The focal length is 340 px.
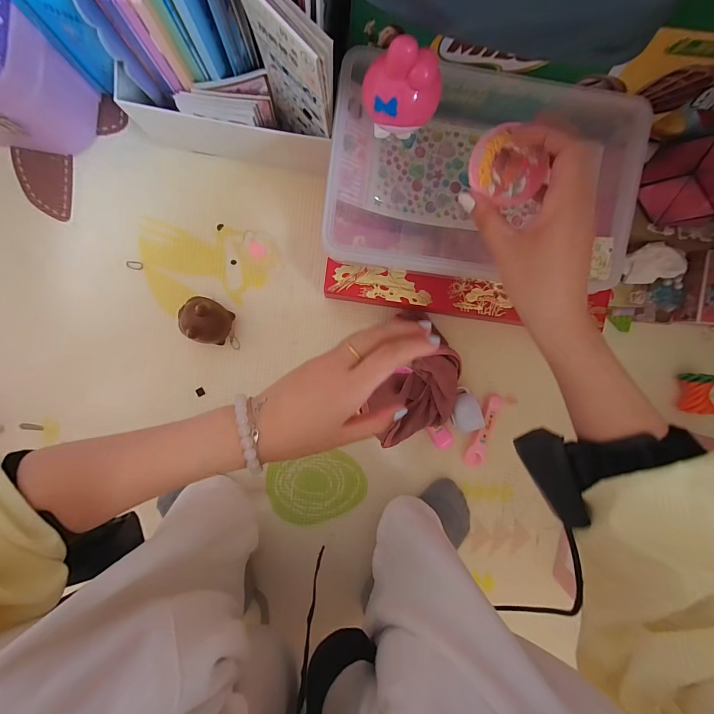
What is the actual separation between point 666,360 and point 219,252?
2.122 ft

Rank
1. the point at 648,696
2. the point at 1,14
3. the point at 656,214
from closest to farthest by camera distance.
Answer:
the point at 648,696 < the point at 1,14 < the point at 656,214

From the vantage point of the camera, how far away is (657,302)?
1.507ft

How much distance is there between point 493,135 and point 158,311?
39.9 centimetres

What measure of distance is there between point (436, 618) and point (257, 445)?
0.176m

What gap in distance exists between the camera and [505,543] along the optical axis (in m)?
0.495

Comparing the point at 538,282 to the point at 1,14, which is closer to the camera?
the point at 538,282

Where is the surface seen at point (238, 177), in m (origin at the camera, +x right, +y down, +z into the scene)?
(-0.143, -0.217, 0.415)

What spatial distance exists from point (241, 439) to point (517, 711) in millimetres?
201

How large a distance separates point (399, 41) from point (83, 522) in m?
0.353

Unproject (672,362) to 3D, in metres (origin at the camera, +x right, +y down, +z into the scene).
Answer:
(0.459, 0.008, 0.499)

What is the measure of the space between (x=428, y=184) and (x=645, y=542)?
1.110ft

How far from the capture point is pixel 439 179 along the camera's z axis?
353mm

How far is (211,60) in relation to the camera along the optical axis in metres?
0.307

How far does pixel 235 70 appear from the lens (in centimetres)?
32.1

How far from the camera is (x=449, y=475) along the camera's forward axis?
0.474 meters

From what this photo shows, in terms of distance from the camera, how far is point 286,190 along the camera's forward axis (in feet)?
1.367

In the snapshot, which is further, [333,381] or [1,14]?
[1,14]

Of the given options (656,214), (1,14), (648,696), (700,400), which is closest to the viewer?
(648,696)

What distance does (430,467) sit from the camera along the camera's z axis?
478mm

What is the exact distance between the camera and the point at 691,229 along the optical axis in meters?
0.407

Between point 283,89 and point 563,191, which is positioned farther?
point 283,89

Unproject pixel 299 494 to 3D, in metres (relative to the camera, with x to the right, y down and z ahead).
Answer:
(-0.079, 0.189, 0.471)
